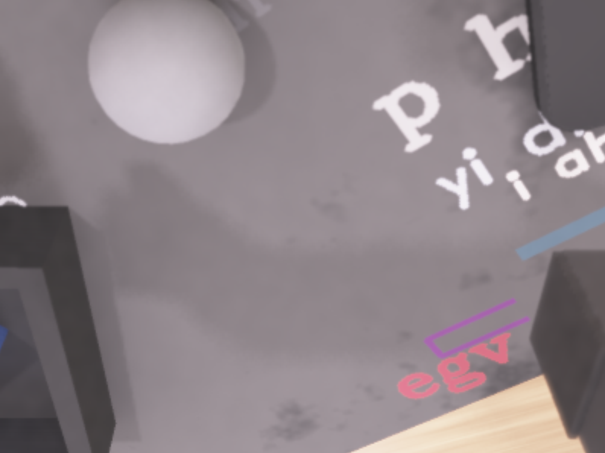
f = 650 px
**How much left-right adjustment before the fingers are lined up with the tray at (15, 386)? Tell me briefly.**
Should be 3.6 inches left.

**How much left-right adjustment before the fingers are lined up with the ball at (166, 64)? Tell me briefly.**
Should be 0.7 inches left.

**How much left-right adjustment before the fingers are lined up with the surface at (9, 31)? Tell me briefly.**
Should be 2.4 inches left.

